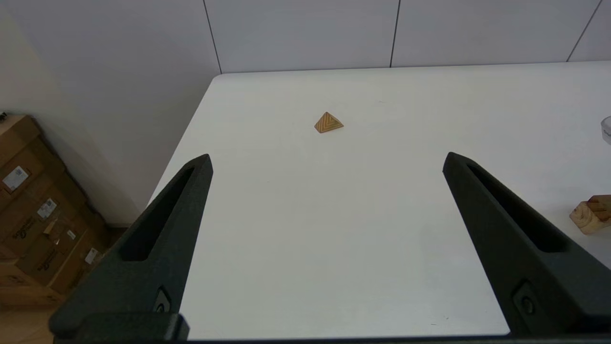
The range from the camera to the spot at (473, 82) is 66.4cm.
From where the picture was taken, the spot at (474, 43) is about 68.9cm away.
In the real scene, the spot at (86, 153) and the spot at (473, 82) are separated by 109.1cm, point to point.
